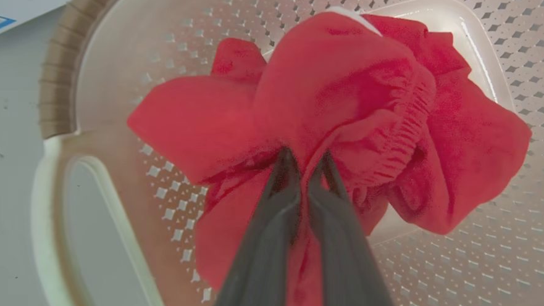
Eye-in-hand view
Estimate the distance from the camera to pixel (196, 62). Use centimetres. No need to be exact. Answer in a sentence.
From where the picture was taken, pixel (196, 62) is about 19 centimeters away.
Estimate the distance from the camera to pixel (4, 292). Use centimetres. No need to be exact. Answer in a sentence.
The estimated depth of pixel (4, 292) from the camera is 35 centimeters.
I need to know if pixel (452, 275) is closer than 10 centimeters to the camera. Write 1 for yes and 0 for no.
0
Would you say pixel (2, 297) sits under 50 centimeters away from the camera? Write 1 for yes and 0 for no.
1
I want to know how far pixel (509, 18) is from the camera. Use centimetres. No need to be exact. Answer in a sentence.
Relative to the camera, pixel (509, 18) sits at a depth of 22 centimeters.
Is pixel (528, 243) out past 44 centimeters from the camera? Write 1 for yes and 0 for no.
0
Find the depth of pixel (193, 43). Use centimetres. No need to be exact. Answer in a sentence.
From the look of it, pixel (193, 43) is 18 centimeters from the camera.
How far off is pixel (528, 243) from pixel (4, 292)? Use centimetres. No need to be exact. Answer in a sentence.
The distance from pixel (4, 292) to pixel (528, 243) is 49 centimeters.
